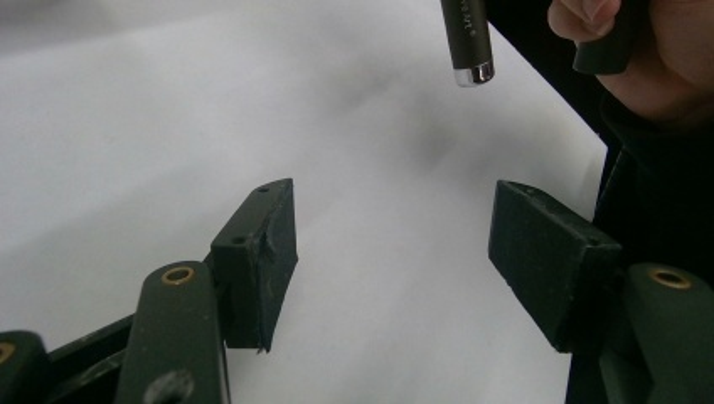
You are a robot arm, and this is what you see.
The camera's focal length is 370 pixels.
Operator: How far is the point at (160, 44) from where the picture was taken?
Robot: 175 millimetres
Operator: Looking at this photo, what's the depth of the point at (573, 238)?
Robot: 73 millimetres
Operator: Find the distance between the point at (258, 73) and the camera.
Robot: 198 millimetres
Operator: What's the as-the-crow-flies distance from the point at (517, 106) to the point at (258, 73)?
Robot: 246 millimetres
